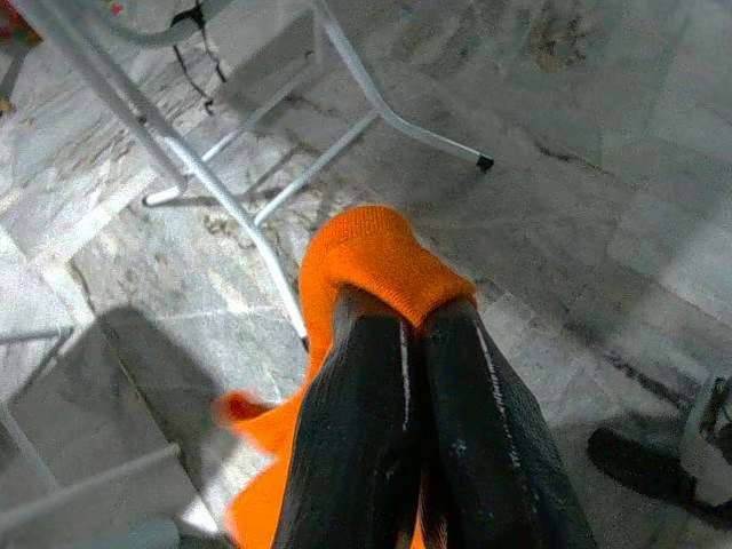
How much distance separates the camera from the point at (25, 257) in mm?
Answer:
1178
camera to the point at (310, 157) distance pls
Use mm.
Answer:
1084
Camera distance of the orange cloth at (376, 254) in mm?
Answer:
89
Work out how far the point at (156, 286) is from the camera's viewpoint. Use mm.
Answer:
1038
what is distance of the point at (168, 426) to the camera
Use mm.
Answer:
892
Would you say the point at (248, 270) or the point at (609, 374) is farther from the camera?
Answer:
point at (248, 270)
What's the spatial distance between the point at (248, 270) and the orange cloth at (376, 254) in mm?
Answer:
945
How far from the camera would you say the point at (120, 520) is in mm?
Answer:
835
